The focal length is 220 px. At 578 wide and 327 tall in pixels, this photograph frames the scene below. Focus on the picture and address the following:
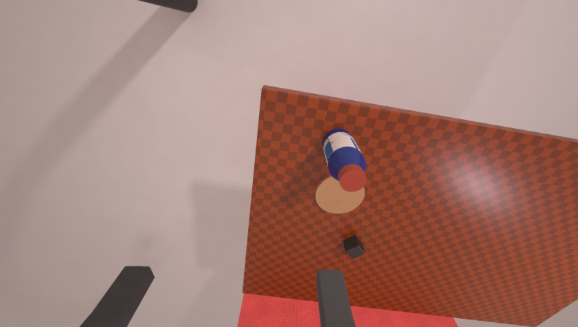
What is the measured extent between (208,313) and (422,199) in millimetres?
2448

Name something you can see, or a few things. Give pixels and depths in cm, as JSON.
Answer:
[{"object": "bottle", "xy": [344, 159], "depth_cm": 25.7}, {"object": "cube", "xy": [354, 246], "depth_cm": 41.8}, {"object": "coaster", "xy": [337, 197], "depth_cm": 38.7}]

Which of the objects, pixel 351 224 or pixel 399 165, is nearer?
pixel 399 165

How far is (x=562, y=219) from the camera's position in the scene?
405mm

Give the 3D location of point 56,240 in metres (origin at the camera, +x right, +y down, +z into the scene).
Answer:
(-1.753, 0.578, 1.634)

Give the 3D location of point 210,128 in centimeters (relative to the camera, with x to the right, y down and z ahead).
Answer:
(-41.6, -18.7, 115.6)

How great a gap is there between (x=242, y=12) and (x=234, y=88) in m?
0.309

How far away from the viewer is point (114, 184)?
1.360m

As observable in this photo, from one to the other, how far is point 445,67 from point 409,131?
92.4cm

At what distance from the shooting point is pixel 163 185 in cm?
135.3

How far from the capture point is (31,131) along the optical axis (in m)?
1.192

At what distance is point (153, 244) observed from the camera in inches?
64.14

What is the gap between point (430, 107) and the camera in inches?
42.25

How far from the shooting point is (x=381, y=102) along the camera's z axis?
106.6 cm

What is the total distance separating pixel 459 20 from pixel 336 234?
1.052 m

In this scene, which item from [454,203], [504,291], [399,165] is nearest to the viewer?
[399,165]

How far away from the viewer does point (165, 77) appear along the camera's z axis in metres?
1.033

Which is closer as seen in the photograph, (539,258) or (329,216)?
(329,216)
